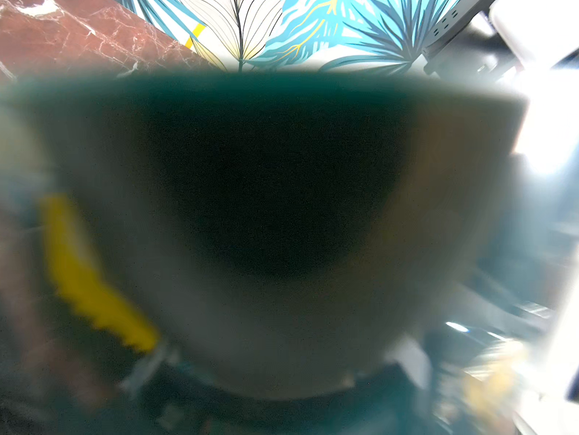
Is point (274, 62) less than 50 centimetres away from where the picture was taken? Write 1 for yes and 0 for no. 0
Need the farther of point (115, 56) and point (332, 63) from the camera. Point (332, 63)
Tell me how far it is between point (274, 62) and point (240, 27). 11.2 centimetres
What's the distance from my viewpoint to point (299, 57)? 64.5 centimetres
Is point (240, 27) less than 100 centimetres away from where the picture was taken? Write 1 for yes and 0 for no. 1
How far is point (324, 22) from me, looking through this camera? 58.0 centimetres
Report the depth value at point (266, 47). 62.6 centimetres
